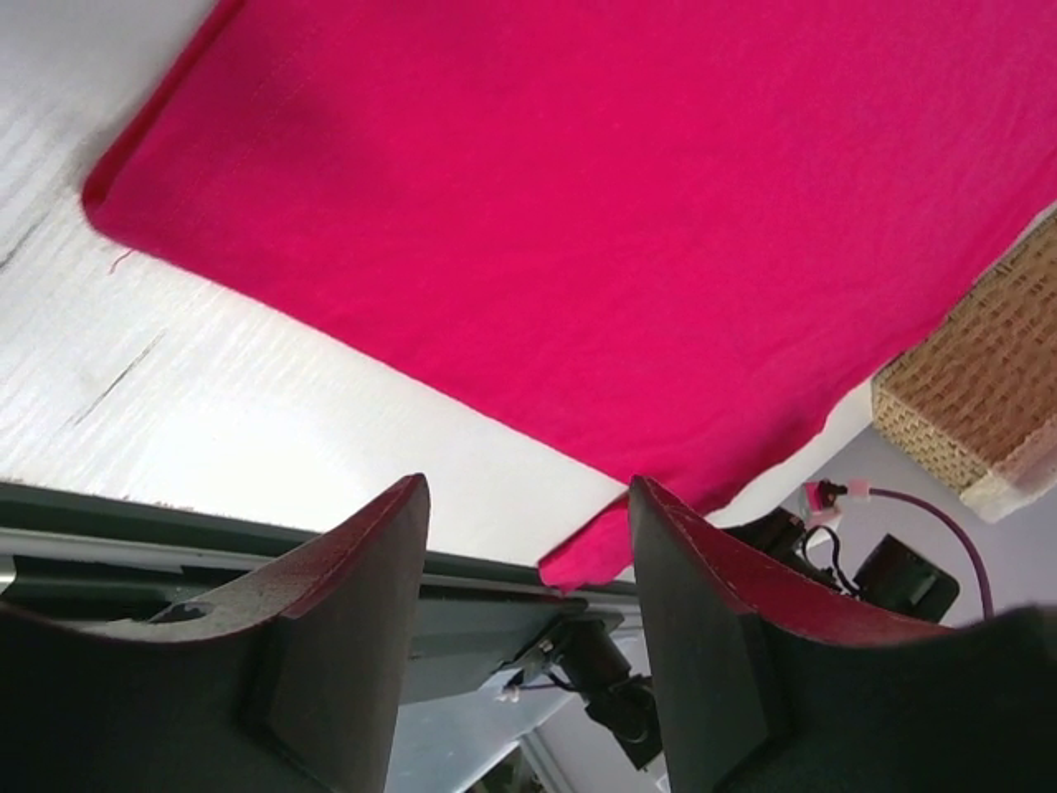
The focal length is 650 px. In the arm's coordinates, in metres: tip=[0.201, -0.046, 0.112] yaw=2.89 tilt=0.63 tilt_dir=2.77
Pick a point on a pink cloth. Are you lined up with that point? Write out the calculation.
Pink cloth: at (644, 227)
Where the gripper would land if it went straight down: (346, 259)
Offset right in the picture ~ 0.123 m
Offset up in the picture ~ -0.046 m (as if seen from straight overhead; perspective puts the point's pixel above the landing spot)
Picture right, in the arm's axes = (cos(yaw), sin(yaw)) = (cos(2.89), sin(2.89)) = (-0.969, 0.249)
Picture up, in the arm's axes = (-sin(yaw), cos(yaw)) = (-0.249, -0.969)
Move = offset right * picture right + offset up * picture up = 0.123 * (-0.969, 0.249) + (-0.046) * (-0.249, -0.969) = (-0.108, 0.075) m
Target = tip + move = (0.201, -0.046) + (-0.108, 0.075) = (0.093, 0.029) m
Distance to move = sqrt((-0.108)**2 + 0.075**2) = 0.131 m
Lined up (within 0.02 m)? 0.131 >= 0.02, so no
